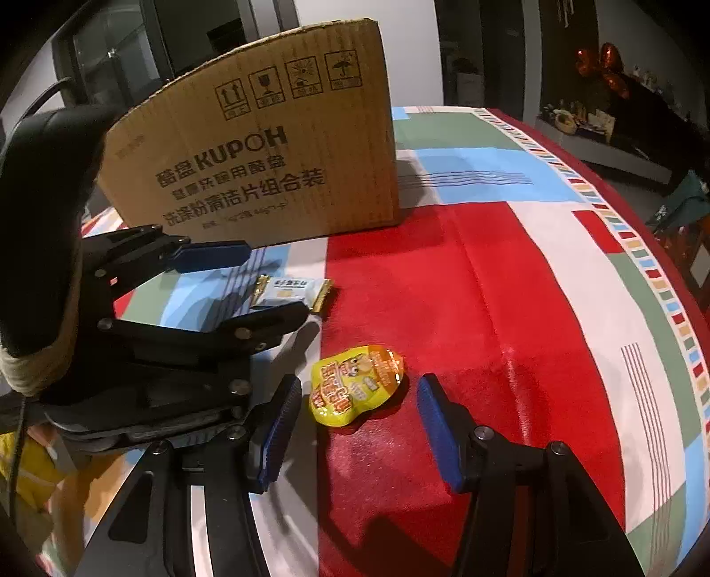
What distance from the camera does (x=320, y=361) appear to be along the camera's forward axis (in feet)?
0.425

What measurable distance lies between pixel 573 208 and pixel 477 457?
0.254 metres

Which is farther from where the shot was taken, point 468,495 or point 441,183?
point 441,183

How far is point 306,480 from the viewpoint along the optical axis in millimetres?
105

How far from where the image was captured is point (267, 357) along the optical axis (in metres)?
0.148

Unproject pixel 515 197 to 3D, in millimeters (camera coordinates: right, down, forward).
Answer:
(144, -99, 209)

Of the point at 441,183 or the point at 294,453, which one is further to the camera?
the point at 441,183

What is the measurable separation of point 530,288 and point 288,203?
6.69 inches

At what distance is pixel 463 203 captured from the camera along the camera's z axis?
0.210m

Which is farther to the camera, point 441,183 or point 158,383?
point 441,183

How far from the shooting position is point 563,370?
114 millimetres

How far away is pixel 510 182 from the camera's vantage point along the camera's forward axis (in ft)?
0.743

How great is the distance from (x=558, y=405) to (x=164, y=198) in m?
0.283

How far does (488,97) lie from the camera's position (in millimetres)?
2210

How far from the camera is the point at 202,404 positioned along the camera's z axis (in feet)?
0.250

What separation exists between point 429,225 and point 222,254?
0.487 ft

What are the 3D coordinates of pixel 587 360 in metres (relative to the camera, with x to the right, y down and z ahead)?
(0.130, 0.031, 0.113)

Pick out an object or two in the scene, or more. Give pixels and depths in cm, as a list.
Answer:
- tablecloth (510,275): 15.7 cm
- yellow snack pouch (355,384): 11.4 cm
- cardboard box (266,164): 14.9 cm
